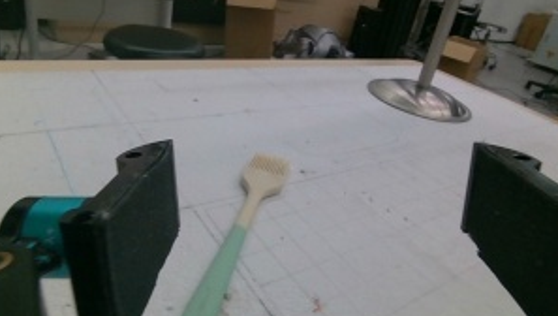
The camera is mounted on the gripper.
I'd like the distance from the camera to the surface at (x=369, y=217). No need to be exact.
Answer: ~30 centimeters
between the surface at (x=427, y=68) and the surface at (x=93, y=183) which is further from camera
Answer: the surface at (x=427, y=68)
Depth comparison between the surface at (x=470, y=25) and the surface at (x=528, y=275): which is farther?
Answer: the surface at (x=470, y=25)
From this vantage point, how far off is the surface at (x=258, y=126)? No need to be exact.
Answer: ~40 centimeters
